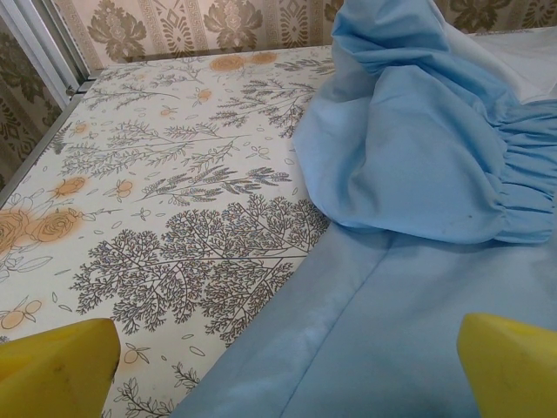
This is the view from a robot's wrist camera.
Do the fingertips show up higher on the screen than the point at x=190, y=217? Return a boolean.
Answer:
false
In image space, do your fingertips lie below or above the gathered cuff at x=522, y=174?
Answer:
below
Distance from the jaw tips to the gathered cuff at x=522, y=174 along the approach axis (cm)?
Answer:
about 8.8 cm
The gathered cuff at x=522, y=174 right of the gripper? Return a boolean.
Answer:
true
